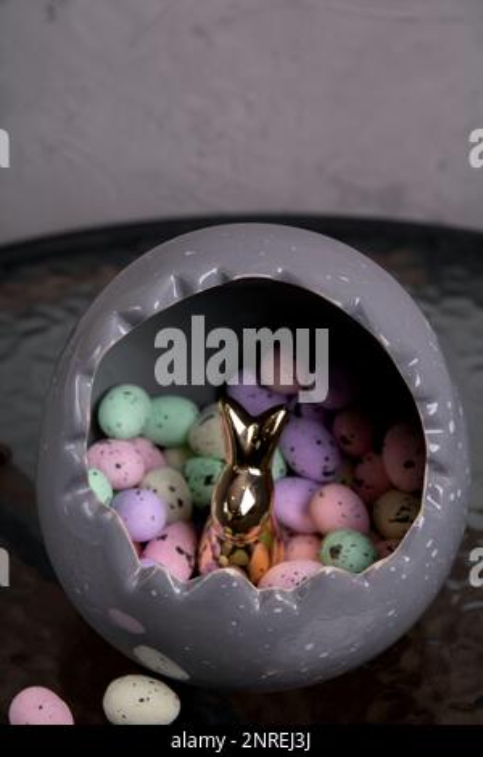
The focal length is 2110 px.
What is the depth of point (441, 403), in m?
0.78
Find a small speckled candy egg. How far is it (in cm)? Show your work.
Location: (140, 701)
Edge pixels: (103, 698), (179, 704)
Size in pixels = sqrt((179 - 103)**2 + (704 - 698)**2) = 76 px
Real size ~ 2.9 cm
Depth = focal length * real size / size in pixels = 2110 * 2.9 / 76 = 80.5 cm
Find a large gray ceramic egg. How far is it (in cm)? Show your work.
Location: (222, 598)
Edge pixels: (235, 685), (261, 227)
Size in pixels = sqrt((261 - 235)**2 + (685 - 227)**2) = 459 px
Real size ~ 17.0 cm
Depth = focal length * real size / size in pixels = 2110 * 17.0 / 459 = 78.1 cm
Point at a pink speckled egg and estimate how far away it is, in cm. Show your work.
Location: (404, 456)
Edge pixels: (401, 424), (408, 490)
Size in pixels = sqrt((408 - 401)**2 + (490 - 424)**2) = 66 px
Real size ~ 2.6 cm
Depth = focal length * real size / size in pixels = 2110 * 2.6 / 66 = 83.1 cm
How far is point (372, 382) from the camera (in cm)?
87.0
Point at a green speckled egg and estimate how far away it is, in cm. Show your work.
Location: (169, 492)
Edge pixels: (155, 469), (189, 519)
Size in pixels = sqrt((189 - 155)**2 + (519 - 469)**2) = 60 px
Real size ~ 2.5 cm
Depth = focal length * real size / size in pixels = 2110 * 2.5 / 60 = 87.9 cm
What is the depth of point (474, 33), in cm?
111.9
